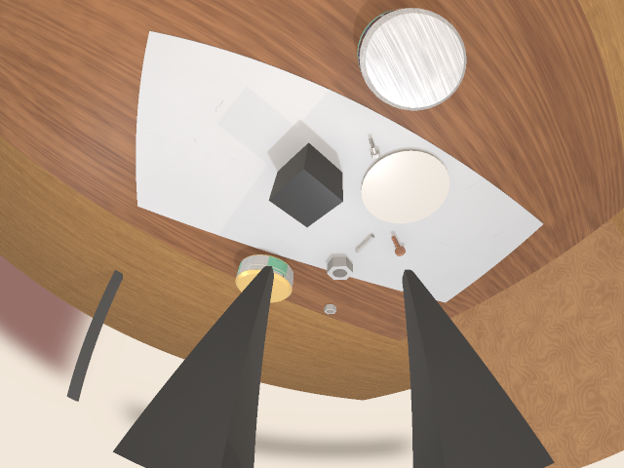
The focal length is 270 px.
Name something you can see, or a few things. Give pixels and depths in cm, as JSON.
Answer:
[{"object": "nut", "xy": [339, 264], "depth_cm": 37.1}, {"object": "cube", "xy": [307, 186], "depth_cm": 23.8}, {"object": "bolt", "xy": [374, 151], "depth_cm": 25.3}, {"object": "can", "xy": [411, 58], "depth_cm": 16.2}, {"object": "coaster", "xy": [405, 186], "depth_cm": 28.2}]

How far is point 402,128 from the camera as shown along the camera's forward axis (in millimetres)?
238

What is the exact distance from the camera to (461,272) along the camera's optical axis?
394 mm

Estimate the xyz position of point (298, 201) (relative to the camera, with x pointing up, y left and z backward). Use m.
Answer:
(0.030, 0.012, -0.251)

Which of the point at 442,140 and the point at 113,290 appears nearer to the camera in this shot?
the point at 442,140

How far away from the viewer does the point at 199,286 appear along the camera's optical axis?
2.08 m

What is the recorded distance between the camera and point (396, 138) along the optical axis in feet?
0.81

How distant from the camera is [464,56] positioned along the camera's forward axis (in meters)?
0.15

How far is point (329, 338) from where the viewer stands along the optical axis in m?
2.64

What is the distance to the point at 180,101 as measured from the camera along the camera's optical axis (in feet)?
0.75

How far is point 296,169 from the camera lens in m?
0.24

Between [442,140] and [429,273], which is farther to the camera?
[429,273]

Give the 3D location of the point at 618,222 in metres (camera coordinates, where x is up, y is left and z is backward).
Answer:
(0.096, -2.512, -1.220)

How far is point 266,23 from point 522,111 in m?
0.26

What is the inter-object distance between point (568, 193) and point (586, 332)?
14.73 inches

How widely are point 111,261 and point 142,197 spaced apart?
2.28 metres

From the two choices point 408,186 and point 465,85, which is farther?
point 408,186

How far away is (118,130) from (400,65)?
30.4 cm
